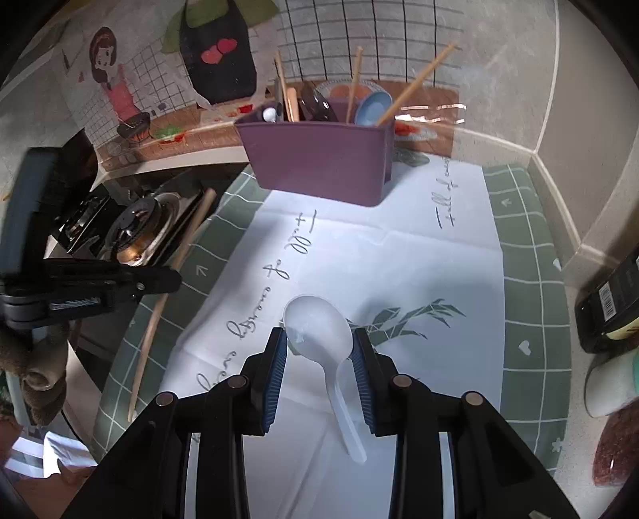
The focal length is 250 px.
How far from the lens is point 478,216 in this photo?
0.25 metres

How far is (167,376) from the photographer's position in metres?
0.19

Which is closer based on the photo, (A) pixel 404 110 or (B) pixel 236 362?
(B) pixel 236 362

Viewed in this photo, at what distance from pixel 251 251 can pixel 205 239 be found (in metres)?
0.06

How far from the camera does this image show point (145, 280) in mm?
149

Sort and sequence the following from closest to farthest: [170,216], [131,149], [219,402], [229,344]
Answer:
[219,402] → [229,344] → [170,216] → [131,149]

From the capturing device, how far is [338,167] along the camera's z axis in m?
0.25

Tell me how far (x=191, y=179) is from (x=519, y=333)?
1.477 ft

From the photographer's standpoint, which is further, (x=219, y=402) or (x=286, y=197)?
(x=286, y=197)

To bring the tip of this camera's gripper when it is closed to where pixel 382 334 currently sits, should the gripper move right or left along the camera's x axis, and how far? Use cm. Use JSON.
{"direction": "right", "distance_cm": 5.2}

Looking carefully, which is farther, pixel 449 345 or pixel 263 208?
pixel 263 208

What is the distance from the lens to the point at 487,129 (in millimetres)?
260

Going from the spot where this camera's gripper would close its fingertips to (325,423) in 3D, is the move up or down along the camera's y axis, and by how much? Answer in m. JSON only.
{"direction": "down", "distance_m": 0.077}

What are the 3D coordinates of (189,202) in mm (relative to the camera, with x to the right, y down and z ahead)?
(-196, -105, 328)

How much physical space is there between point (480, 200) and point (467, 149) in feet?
0.32

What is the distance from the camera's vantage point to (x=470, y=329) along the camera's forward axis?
0.602 ft

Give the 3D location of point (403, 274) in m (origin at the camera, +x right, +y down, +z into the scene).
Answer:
(0.081, 0.003, 0.225)

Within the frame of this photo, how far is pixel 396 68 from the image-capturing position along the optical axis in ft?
0.80

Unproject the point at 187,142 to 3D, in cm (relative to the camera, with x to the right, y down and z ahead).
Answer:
(-31.0, -30.4, 46.4)

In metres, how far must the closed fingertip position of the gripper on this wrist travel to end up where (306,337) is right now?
0.01

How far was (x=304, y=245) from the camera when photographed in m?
0.26

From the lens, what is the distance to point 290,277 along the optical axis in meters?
0.24

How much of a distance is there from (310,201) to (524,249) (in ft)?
0.87

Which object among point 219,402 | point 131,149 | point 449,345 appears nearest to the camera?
point 219,402

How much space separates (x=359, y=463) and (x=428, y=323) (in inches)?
5.05

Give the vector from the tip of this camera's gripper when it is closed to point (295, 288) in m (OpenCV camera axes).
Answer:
(-0.023, -0.020, 0.105)

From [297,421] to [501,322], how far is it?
0.649 ft
